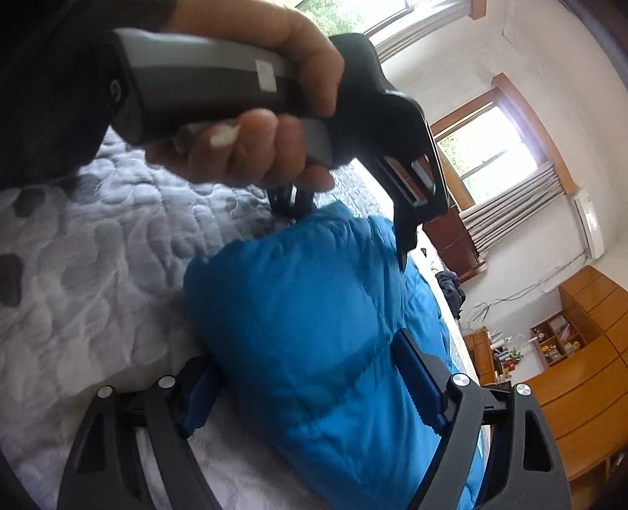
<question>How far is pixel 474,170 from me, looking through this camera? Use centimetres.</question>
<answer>223 centimetres.</answer>
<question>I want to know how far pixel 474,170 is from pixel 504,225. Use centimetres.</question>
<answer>74 centimetres.</answer>
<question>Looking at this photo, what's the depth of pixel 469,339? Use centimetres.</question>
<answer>241 centimetres.</answer>
